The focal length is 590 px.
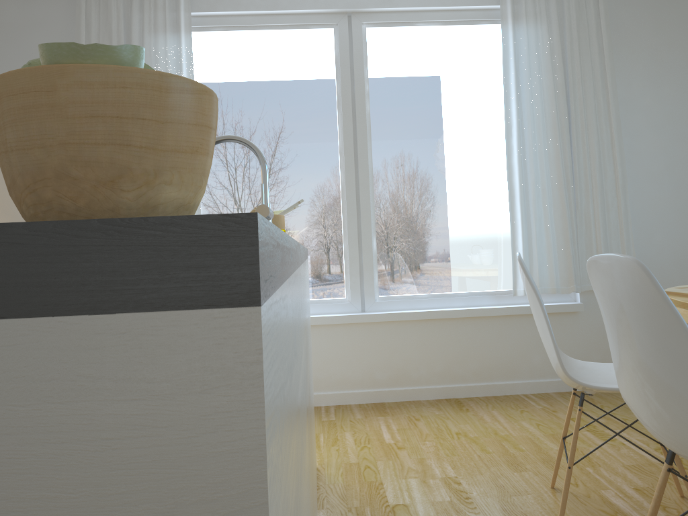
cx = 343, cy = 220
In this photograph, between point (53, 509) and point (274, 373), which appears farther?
point (274, 373)

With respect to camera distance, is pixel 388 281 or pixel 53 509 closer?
pixel 53 509

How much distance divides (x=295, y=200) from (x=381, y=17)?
4.29ft

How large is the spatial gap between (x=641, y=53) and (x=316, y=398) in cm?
302

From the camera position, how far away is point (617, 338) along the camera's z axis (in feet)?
4.51

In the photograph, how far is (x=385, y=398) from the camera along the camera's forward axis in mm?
3637

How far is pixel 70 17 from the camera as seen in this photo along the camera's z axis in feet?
12.0

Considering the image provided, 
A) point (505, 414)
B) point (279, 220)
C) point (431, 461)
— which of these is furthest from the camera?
point (505, 414)

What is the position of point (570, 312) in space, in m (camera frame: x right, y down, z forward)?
(1.42, 0.58, 3.74)

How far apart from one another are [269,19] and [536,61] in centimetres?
171

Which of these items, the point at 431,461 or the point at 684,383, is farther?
the point at 431,461

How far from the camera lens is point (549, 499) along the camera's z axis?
7.08ft

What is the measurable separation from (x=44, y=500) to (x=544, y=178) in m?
3.70

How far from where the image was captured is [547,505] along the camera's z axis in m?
2.11

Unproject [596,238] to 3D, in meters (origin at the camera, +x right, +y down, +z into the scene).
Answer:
(1.56, 0.11, 3.68)

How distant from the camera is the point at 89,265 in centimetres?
25

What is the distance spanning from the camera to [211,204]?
3747 millimetres

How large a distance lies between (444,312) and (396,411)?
0.66m

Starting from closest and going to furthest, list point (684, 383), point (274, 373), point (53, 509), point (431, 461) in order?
point (53, 509)
point (274, 373)
point (684, 383)
point (431, 461)

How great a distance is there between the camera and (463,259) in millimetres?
3811

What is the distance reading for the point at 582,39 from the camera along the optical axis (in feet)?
12.4

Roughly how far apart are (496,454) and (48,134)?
2.60 metres

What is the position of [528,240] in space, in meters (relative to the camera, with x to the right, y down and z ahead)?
(1.14, 0.13, 3.68)
